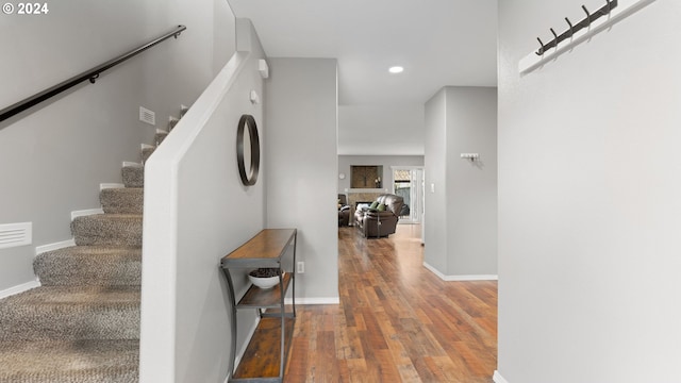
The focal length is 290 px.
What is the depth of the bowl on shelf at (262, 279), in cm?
194.1
